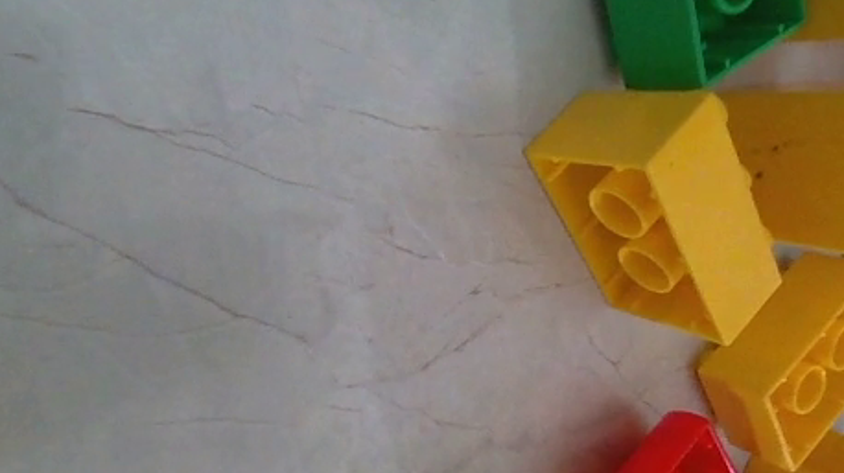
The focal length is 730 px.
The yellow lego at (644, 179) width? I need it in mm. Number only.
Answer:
38
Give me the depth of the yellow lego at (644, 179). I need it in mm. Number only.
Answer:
132
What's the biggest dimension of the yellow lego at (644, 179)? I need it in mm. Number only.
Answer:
55
